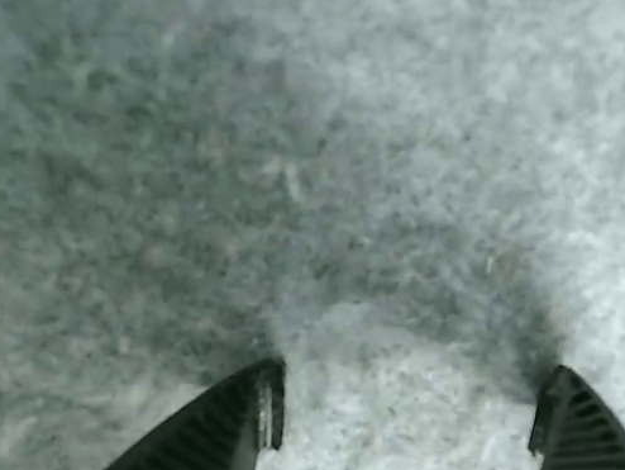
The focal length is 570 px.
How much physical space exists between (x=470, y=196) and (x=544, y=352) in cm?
3.5

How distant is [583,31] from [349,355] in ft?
0.234

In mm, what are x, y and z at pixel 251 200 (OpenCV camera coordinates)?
(-11, -6, 105)

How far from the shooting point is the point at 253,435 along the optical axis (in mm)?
106

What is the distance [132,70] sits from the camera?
0.101 m

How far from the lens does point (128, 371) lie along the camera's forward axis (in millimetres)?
112

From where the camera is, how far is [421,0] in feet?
0.321

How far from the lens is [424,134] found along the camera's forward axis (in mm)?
102

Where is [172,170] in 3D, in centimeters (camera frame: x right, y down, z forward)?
(-2.5, -1.2, 10.4)

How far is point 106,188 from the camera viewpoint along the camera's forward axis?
105 mm

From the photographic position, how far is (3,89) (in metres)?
0.101

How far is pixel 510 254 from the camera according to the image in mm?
107

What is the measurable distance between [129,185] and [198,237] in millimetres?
15

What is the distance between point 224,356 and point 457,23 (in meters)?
0.074

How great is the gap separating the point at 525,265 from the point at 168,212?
67 millimetres

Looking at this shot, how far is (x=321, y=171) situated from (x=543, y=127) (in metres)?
0.040

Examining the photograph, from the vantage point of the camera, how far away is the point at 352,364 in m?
0.111

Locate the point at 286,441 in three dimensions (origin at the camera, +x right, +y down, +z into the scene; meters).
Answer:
(-0.005, 0.042, 0.115)
